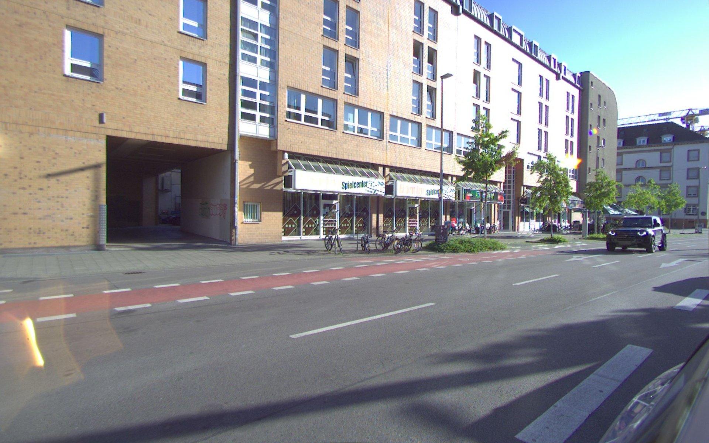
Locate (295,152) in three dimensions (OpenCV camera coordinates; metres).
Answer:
(-3.00, -3.48, 20.41)

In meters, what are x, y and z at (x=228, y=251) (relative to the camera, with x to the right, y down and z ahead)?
(-4.95, 1.33, 15.00)

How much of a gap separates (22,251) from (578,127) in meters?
53.2

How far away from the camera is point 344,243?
767 inches

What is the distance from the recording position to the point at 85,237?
13.7m

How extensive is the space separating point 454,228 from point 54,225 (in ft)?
85.6

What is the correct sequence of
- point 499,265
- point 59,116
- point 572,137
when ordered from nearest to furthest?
point 499,265 → point 59,116 → point 572,137

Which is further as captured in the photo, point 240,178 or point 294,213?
point 294,213

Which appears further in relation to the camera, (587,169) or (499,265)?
(587,169)

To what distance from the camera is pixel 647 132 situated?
236 ft

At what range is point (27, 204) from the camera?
12.7 m

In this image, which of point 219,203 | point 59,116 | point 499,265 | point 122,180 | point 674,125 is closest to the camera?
point 499,265

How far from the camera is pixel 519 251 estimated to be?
1855cm

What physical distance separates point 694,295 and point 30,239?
18.8 meters

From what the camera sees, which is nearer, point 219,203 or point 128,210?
point 219,203

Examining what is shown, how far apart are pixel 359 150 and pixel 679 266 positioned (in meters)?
15.6

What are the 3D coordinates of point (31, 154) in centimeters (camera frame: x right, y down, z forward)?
(-1102, -208, 1270)

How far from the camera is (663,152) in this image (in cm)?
6864

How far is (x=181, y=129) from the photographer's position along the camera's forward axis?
15848mm

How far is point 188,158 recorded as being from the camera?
69.1ft

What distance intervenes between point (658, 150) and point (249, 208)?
81.7 meters

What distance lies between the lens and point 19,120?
12477 millimetres

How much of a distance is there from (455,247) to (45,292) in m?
15.7
